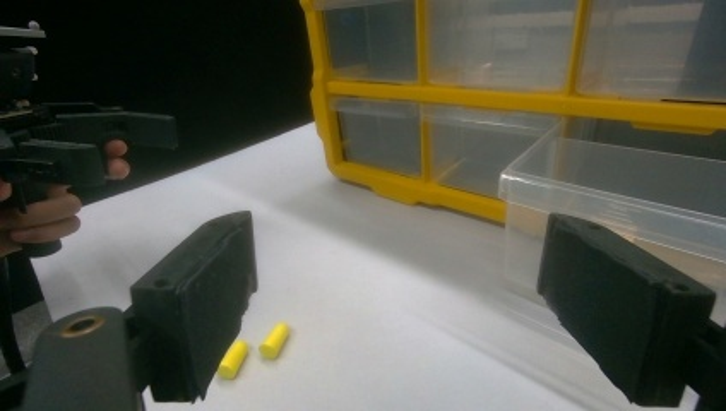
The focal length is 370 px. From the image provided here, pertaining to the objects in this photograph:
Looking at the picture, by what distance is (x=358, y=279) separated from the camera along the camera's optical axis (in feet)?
0.97

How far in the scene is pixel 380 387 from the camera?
0.21 m

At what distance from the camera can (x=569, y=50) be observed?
24.7 cm

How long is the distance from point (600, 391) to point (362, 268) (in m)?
0.17

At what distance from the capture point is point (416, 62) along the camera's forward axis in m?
0.33

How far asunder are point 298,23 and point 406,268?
1.681 ft

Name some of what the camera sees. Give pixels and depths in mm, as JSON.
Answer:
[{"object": "earplugs", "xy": [276, 341], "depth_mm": 235}]

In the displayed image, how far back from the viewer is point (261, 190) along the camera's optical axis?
18.03 inches

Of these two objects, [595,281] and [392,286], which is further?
[392,286]

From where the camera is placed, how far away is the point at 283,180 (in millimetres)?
478

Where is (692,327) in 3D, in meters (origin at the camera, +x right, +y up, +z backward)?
(0.056, -0.021, -0.063)

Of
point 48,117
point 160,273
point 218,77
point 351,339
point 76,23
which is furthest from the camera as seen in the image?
point 218,77

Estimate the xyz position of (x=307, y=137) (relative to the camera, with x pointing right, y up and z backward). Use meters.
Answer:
(-0.091, 0.111, -0.613)

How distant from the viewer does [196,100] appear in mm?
553

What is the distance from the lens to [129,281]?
32.6 cm

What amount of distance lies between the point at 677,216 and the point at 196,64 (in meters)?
0.58

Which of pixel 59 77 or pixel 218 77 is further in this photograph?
pixel 218 77

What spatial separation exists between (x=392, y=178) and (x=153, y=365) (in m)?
0.34
